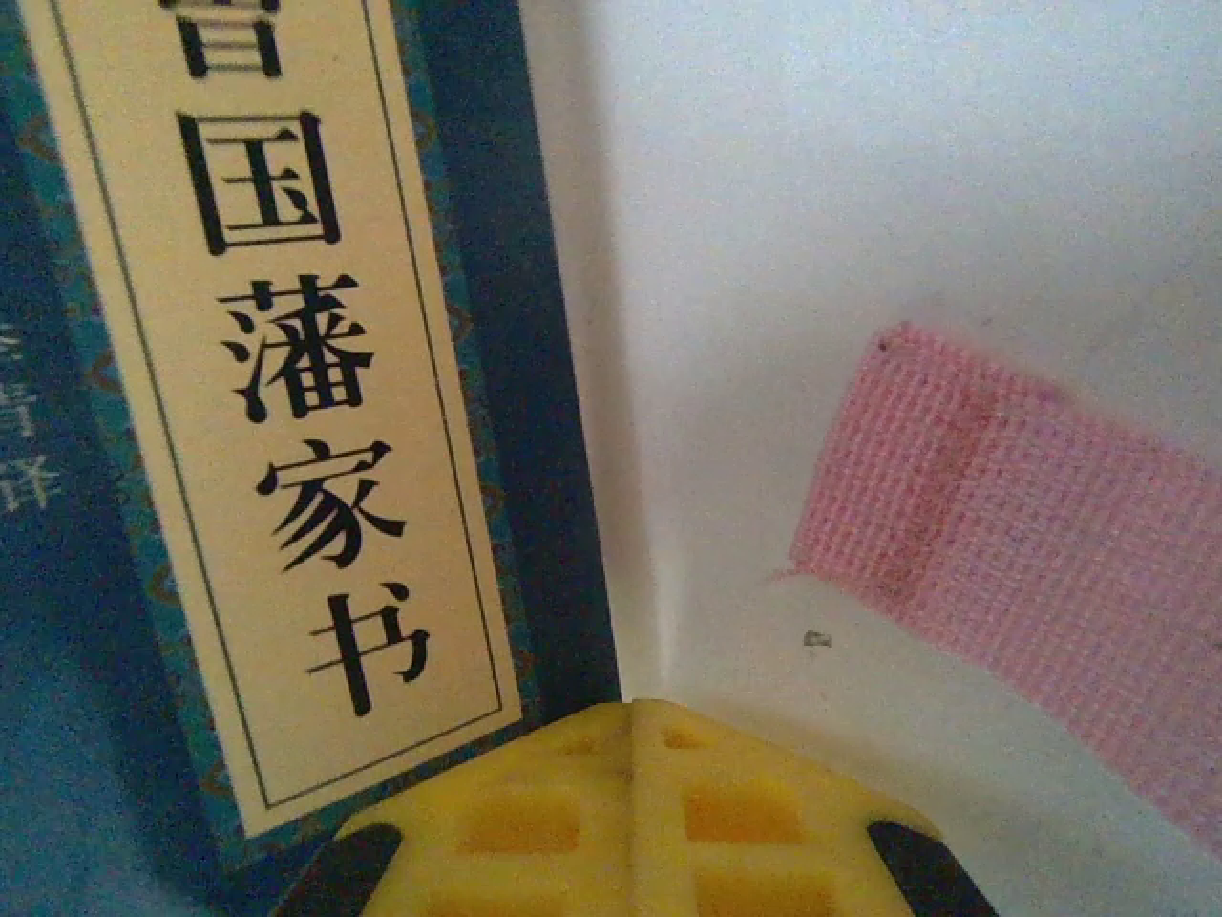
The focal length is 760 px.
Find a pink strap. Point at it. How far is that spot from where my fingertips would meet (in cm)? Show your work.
Where the fingertips would meet: at (627, 744), depth ≈ 9.3 cm
Pink strap: at (1032, 554), depth ≈ 6.6 cm
Forward = object depth − fingertip depth = 6.6 − 9.3 = -2.7 cm
Right of the fingertips ≈ 3.5 cm
Down from the fingertips ≈ -2.7 cm
Total distance = √(forward² + right² + down²) = √((-2.7)² + 3.5² + (-2.7)²) = 5.2 cm
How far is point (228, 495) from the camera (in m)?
0.067
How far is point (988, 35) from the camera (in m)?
0.062
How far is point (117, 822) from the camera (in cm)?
6.5
